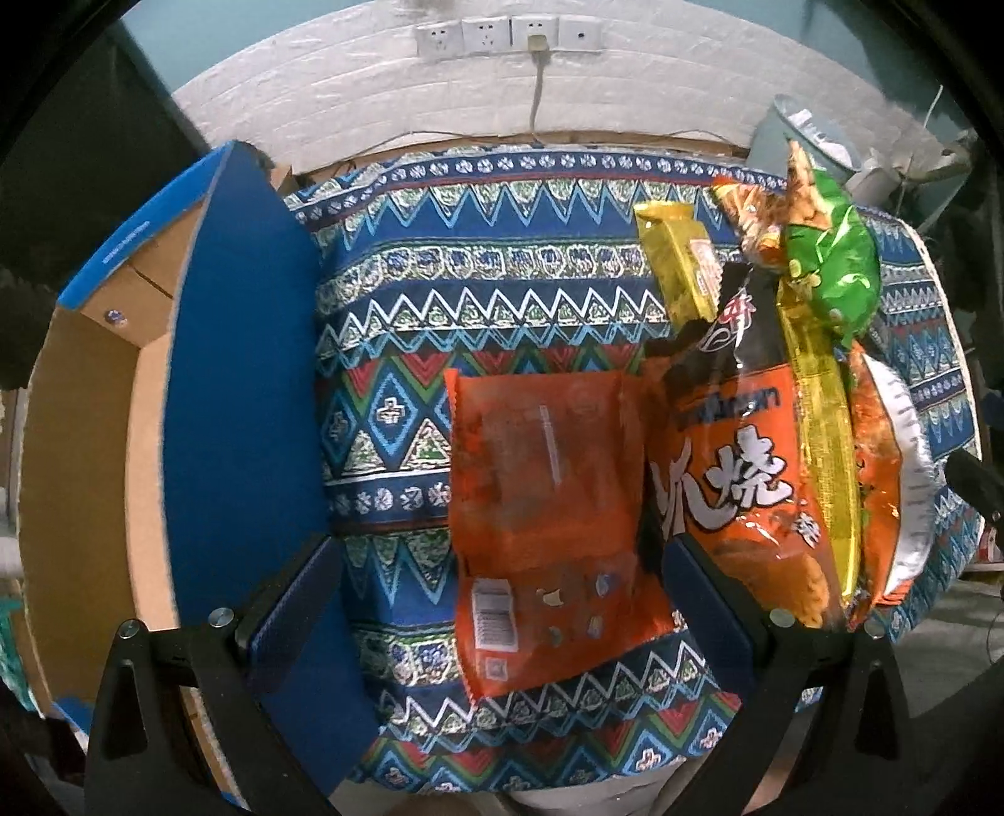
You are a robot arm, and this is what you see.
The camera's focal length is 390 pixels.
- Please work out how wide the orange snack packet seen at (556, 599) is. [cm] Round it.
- Just about 8 centimetres.
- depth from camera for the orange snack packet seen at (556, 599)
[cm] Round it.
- I'd say 14 centimetres.
